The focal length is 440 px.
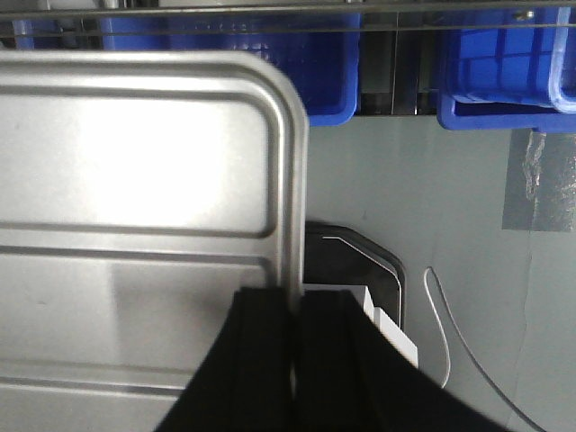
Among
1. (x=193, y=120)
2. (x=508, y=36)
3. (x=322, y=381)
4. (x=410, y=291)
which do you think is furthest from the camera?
(x=410, y=291)

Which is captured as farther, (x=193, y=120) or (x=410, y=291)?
(x=410, y=291)

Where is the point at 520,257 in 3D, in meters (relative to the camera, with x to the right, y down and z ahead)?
(0.500, 0.122, 0.955)

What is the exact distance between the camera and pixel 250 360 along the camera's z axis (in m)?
0.090

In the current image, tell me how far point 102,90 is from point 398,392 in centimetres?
10.9

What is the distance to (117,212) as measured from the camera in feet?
0.453

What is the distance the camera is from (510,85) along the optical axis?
484mm

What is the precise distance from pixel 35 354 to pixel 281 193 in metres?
0.106

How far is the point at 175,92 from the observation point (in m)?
0.125

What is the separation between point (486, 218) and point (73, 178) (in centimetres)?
93.1

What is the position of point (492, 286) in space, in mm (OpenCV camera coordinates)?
(445, 186, 966)

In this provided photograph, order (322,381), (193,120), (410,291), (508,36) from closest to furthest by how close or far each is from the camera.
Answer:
(322,381), (193,120), (508,36), (410,291)

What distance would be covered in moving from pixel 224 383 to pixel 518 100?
0.495m

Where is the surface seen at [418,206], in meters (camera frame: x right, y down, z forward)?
(0.281, 0.012, 0.945)

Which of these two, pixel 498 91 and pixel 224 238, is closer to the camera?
pixel 224 238

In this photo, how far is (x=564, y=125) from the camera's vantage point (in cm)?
55.4

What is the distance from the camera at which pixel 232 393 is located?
0.081 meters

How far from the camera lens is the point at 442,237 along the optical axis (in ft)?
3.109

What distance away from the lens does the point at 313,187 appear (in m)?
1.020

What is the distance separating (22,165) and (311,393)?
0.112 meters

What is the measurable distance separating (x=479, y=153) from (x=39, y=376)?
0.924 metres

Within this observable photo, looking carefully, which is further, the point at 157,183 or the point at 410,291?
the point at 410,291

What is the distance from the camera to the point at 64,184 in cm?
13.7
